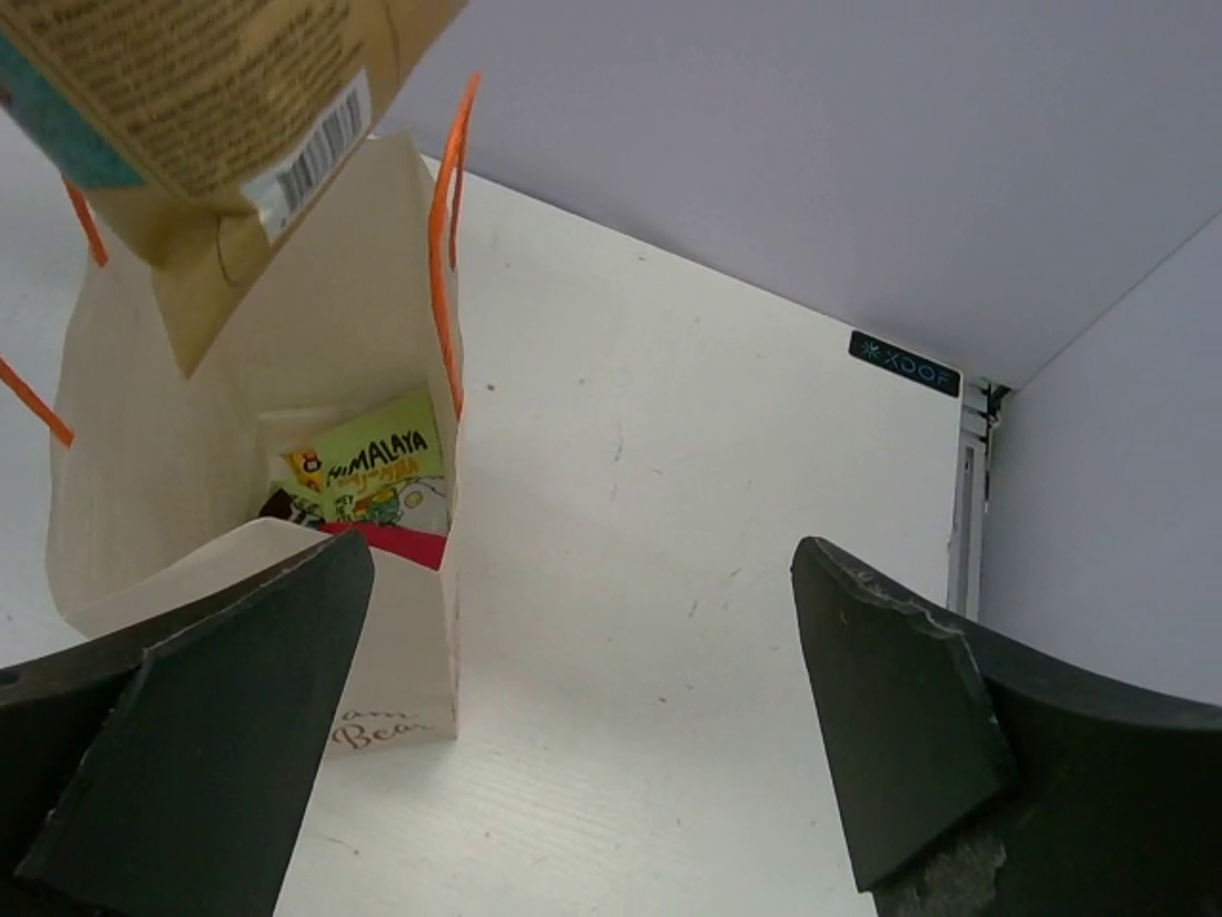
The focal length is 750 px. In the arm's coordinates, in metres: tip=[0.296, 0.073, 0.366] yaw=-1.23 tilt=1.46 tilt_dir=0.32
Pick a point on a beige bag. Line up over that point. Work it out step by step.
Beige bag: pixel (346, 325)
Going straight down, the gripper lands at: (487, 815)
Offset right in the image ≈ -0.106 m
Offset up in the image ≈ 0.221 m
Image right, in the arm's axes = (cos(yaw), sin(yaw)) = (cos(-1.23), sin(-1.23)) = (0.334, -0.942)
Image up, in the arm's axes = (-sin(yaw), cos(yaw)) = (0.942, 0.334)
Move = offset right * image right + offset up * image up = -0.106 * (0.334, -0.942) + 0.221 * (0.942, 0.334) = (0.173, 0.174) m
Goal = tip + move = (0.296, 0.073) + (0.173, 0.174) = (0.469, 0.247) m
Length of the move = sqrt(0.173^2 + 0.174^2) = 0.245 m
Already lined up (within 0.02 m)? 0.245 >= 0.02, so no
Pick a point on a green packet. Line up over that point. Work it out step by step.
Green packet: pixel (388, 447)
Going straight down, the gripper lands at: (487, 815)
Offset right in the image ≈ -0.084 m
Offset up in the image ≈ 0.198 m
Image right, in the arm's axes = (cos(yaw), sin(yaw)) = (cos(-1.23), sin(-1.23)) = (0.334, -0.942)
Image up, in the arm's axes = (-sin(yaw), cos(yaw)) = (0.942, 0.334)
Move = offset right * image right + offset up * image up = -0.084 * (0.334, -0.942) + 0.198 * (0.942, 0.334) = (0.158, 0.145) m
Goal = tip + move = (0.296, 0.073) + (0.158, 0.145) = (0.454, 0.218) m
Length of the move = sqrt(0.158^2 + 0.145^2) = 0.214 m
Already lined up (within 0.02 m)? 0.214 >= 0.02, so no
